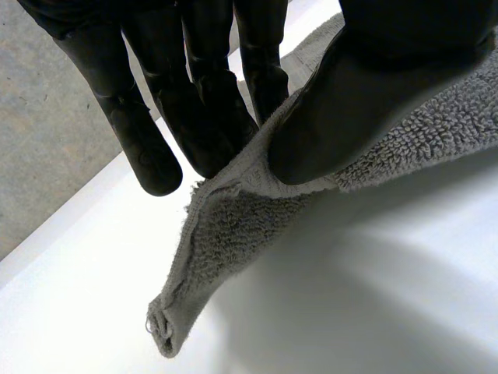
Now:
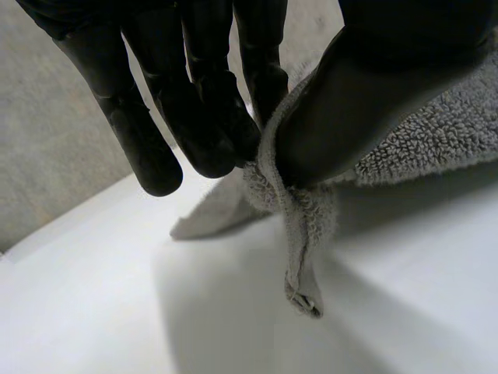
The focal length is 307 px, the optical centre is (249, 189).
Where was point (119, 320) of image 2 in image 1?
[104, 337]
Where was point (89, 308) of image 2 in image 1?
[74, 331]
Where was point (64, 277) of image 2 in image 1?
[44, 304]
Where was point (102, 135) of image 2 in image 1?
[49, 148]
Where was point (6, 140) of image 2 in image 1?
out of view
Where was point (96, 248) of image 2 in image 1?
[69, 269]
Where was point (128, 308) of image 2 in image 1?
[110, 324]
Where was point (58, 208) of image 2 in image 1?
[22, 230]
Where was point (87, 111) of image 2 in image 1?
[26, 127]
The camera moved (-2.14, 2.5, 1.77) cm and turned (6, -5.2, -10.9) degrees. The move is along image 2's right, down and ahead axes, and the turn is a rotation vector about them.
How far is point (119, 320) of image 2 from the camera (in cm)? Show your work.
In image 1: (104, 337)
Lens distortion: small
With the camera's turn undone = (104, 337) rotated by (-6, 5.2, 10.9) degrees = (102, 343)
Shift in y = 343 − 320 = 23 px
Pixels from centre = 343 − 189 = 154 px
Depth = (focal length × move down − pixels from centre × move ahead) / shift = (307 × 2.5 − 154 × 1.77) / 23 = (767.5 − 272.58) / 23 = 494.92 / 23 = 21.5 cm
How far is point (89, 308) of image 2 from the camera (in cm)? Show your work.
In image 1: (74, 331)
Lens distortion: small
With the camera's turn undone = (74, 331) rotated by (-6, 5.2, 10.9) degrees = (76, 330)
Shift in y = 330 − 308 = 22 px
Pixels from centre = 330 − 189 = 141 px
Depth = (focal length × move down − pixels from centre × move ahead) / shift = (307 × 2.5 − 141 × 1.77) / 22 = (767.5 − 249.57) / 22 = 517.93 / 22 = 23.5 cm
